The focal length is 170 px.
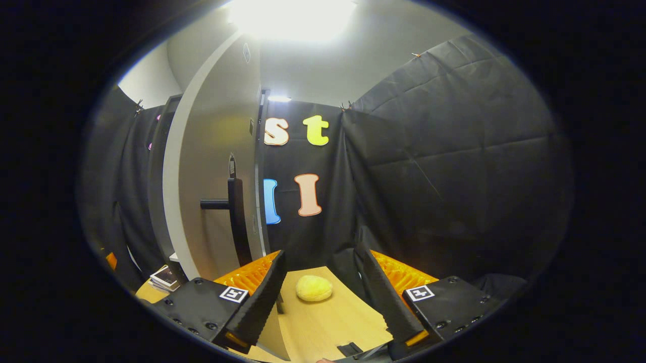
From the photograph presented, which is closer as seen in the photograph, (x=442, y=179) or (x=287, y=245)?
(x=442, y=179)

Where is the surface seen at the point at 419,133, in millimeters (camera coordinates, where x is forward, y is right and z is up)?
(575, 412, 253)

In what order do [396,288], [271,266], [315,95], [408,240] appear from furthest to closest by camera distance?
[315,95], [408,240], [271,266], [396,288]

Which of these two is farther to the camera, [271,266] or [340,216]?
[340,216]

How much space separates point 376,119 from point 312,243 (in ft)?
3.123

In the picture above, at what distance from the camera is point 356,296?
51.2cm

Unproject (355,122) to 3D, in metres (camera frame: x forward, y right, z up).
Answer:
(1.045, 0.220, 0.501)

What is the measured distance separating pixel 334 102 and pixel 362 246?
1.298 meters

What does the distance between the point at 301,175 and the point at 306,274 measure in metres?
0.678

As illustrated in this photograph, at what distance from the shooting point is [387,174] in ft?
2.567

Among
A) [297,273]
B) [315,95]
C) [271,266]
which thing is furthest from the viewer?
[315,95]

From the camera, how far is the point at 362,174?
990 mm

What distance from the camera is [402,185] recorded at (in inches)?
27.20

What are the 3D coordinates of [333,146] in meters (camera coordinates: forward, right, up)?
(1.139, 0.073, 0.313)

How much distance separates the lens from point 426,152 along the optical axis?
1.823 feet

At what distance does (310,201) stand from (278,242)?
0.351 m

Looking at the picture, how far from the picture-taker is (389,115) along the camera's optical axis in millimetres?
728

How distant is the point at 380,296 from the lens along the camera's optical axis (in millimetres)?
81

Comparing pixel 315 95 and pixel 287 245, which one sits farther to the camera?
pixel 315 95

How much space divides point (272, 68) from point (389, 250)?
1779 millimetres

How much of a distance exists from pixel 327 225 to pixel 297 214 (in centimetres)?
22.9

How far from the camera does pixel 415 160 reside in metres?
0.614

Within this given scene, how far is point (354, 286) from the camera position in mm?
884
